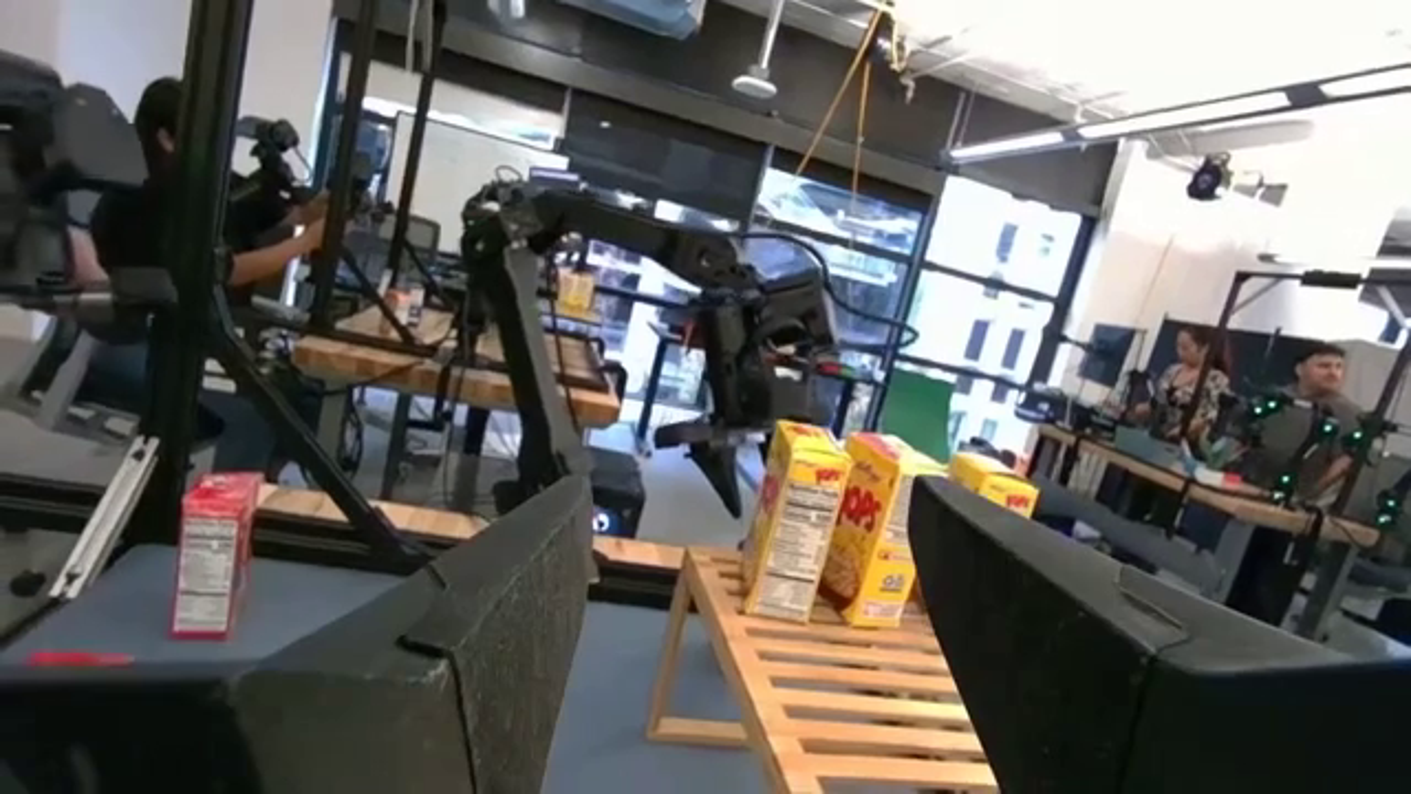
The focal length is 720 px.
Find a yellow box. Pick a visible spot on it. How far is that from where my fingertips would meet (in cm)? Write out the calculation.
Where the fingertips would meet: at (764, 518), depth ≈ 10.9 cm
Yellow box: at (997, 477), depth ≈ 51.3 cm
Ahead = object depth - fingertip depth = 51.3 - 10.9 = 40.4 cm
Right of the fingertips ≈ 20.7 cm
Down from the fingertips ≈ 4.0 cm
Distance = sqrt(ahead^2 + right^2 + down^2) = sqrt(40.4^2 + 20.7^2 + 4.0^2) = 45.6 cm
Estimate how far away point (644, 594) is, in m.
0.83
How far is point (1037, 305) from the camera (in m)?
4.90
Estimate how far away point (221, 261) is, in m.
0.66
